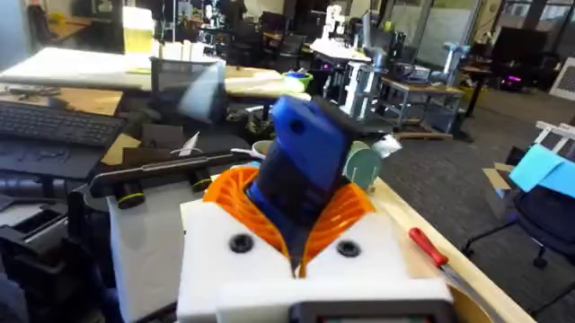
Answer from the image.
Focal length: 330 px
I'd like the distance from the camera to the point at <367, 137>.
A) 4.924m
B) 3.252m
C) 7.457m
B)
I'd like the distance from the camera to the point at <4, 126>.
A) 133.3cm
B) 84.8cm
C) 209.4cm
B)
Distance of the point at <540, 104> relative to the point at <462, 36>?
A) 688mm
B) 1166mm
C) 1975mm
C)
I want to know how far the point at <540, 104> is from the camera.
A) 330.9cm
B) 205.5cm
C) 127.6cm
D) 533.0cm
D)
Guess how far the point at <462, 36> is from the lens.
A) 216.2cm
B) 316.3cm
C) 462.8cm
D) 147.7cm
C)
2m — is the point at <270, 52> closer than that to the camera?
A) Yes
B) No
B)
